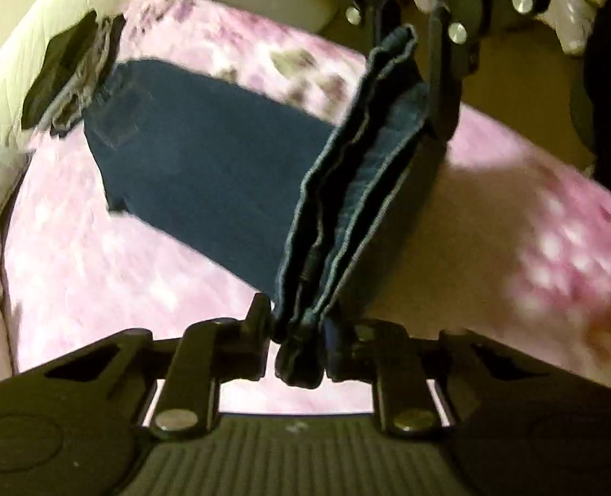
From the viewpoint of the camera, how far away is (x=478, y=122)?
0.276 metres

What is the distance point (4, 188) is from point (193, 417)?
1.183 metres

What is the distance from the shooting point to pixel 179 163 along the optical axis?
0.452m

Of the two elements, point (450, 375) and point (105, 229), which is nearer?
point (450, 375)

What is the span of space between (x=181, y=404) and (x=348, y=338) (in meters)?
0.050

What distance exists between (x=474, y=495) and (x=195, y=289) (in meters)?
0.364

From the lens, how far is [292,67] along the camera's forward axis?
413mm

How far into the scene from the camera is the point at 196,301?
37.8 cm

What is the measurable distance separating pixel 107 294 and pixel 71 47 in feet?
2.302

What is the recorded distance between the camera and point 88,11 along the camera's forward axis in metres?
0.866

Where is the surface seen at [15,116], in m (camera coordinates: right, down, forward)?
(-0.891, -0.388, 0.974)

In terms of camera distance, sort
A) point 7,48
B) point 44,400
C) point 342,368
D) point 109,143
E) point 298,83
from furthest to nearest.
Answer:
1. point 7,48
2. point 109,143
3. point 298,83
4. point 342,368
5. point 44,400

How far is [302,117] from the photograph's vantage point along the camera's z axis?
0.364m

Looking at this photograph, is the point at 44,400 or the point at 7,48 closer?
the point at 44,400

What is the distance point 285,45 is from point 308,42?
0.118 ft

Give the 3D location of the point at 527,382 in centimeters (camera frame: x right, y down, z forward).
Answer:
(4.4, 2.8, 7.0)

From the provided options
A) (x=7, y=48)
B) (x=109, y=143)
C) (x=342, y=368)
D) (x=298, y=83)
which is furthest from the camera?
(x=7, y=48)

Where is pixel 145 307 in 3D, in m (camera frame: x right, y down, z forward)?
(-0.175, 0.067, 0.424)

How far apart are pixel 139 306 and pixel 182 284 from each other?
0.252 feet

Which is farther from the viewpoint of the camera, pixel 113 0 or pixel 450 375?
pixel 113 0

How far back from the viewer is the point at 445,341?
9.5 cm

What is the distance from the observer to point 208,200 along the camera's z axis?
15.81 inches

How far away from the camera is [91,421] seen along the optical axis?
0.059m
